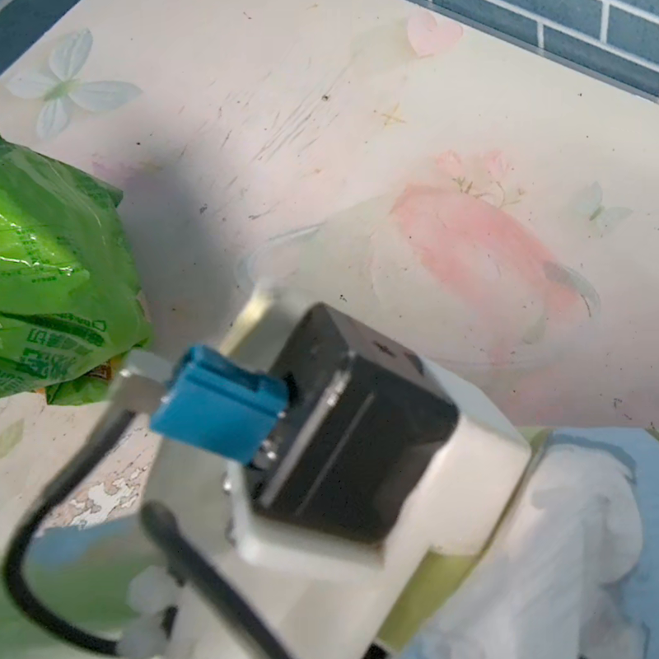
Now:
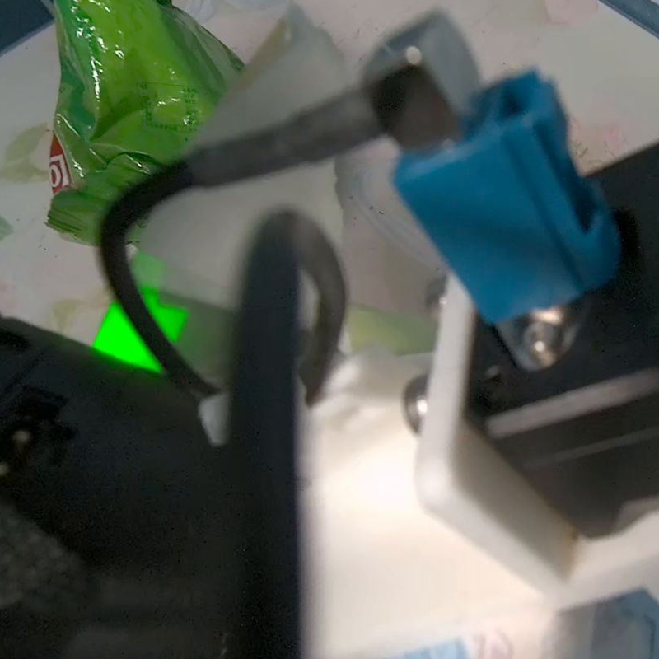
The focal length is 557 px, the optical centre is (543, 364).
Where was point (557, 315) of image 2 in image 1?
moved
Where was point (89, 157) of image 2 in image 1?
out of view
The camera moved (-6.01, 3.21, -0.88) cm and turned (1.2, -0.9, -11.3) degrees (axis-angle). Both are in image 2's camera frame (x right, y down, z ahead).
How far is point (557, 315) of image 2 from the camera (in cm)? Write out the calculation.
In image 1: it moved, so can't triangulate
Depth by eye ≈ 6.4 cm
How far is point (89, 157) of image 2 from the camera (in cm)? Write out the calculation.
In image 1: out of view, so can't triangulate
Depth by eye ≈ 32.8 cm
